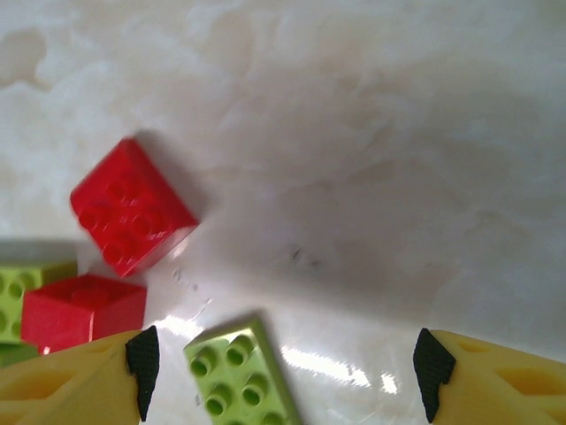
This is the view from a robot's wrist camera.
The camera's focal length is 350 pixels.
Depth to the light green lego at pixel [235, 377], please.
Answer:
5.3 inches
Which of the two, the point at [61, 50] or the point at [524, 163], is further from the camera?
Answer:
the point at [61, 50]
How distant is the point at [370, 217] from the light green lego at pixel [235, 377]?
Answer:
3.2 inches
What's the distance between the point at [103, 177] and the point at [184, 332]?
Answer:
2.8 inches
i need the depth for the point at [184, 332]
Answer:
5.9 inches
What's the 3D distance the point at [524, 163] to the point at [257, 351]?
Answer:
4.6 inches
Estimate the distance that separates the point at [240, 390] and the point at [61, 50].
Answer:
6.5 inches
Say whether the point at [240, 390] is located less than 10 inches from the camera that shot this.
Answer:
yes
